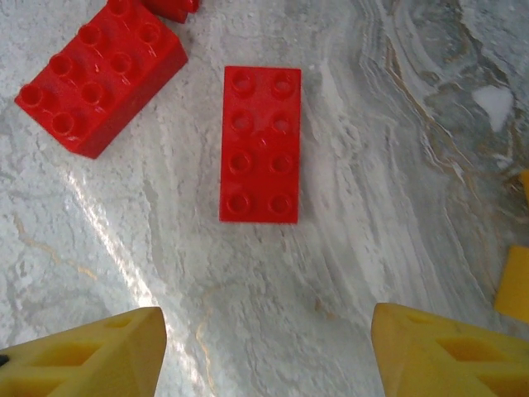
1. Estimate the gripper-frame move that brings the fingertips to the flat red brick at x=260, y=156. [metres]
left by 0.003m, then up by 0.032m, then forward by 0.055m
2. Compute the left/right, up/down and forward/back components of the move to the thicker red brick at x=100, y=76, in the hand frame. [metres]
left by 0.067m, then up by 0.062m, then forward by 0.068m
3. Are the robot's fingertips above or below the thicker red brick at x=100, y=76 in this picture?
below
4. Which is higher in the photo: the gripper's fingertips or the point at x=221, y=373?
the gripper's fingertips
